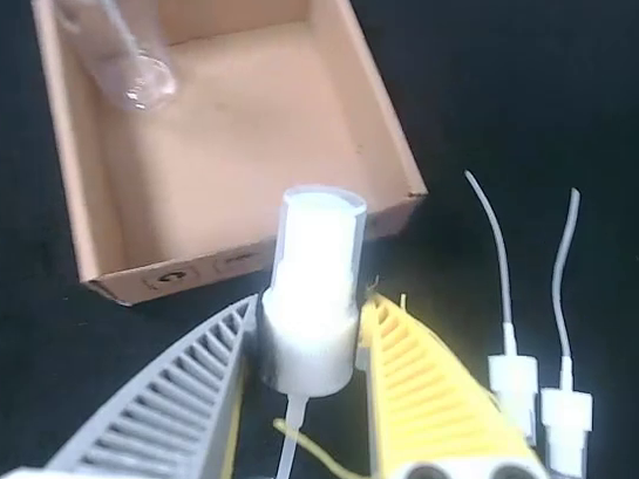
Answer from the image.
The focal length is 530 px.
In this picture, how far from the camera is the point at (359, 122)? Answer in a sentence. The point at (359, 122) sits about 324 millimetres away.
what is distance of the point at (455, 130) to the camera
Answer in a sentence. It's roughly 348 millimetres from the lens.
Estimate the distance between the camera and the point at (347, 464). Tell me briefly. Depth: 267 millimetres.
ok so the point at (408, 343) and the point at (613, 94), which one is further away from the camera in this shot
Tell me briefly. Farther: the point at (613, 94)
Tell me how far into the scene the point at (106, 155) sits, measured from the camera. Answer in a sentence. The camera is 316 millimetres from the point at (106, 155).
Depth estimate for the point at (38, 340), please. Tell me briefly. 288 millimetres from the camera.
